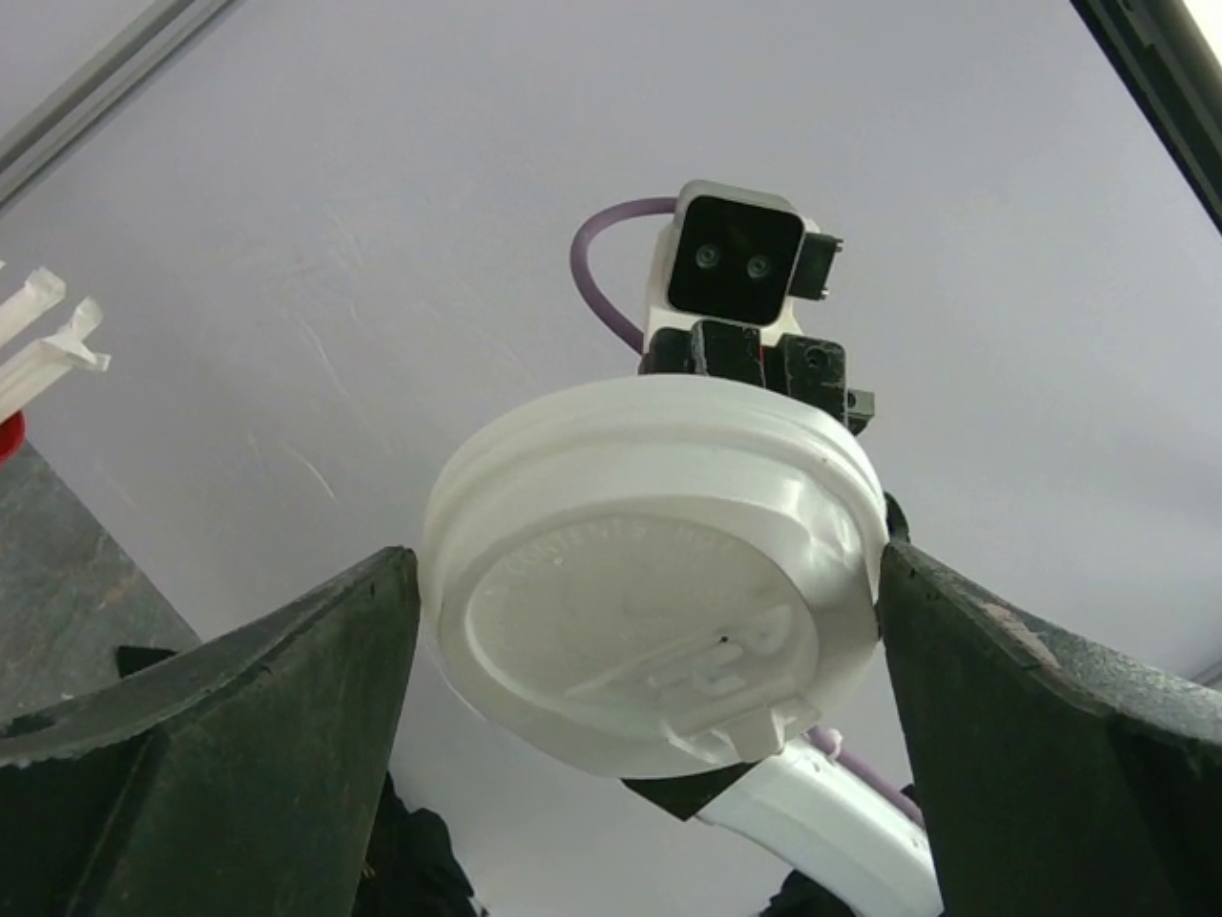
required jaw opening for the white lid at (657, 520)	7.8 centimeters.
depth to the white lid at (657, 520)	12.7 centimeters.
